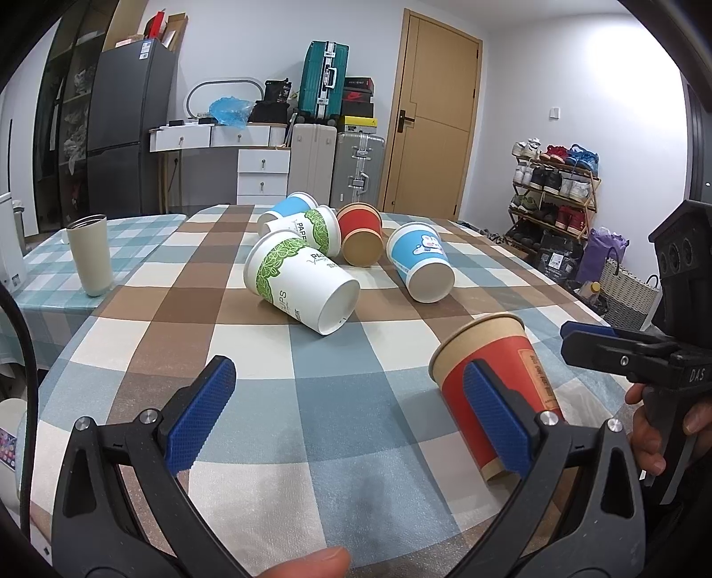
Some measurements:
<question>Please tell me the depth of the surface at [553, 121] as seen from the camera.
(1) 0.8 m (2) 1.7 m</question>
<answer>2</answer>
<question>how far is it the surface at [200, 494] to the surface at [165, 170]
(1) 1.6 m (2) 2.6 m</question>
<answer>2</answer>
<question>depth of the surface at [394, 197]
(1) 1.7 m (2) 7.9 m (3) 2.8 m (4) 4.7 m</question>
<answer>3</answer>
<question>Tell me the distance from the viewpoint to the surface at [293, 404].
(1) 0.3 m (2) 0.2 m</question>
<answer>2</answer>
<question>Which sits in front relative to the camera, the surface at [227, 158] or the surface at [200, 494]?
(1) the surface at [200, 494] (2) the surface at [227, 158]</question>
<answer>1</answer>
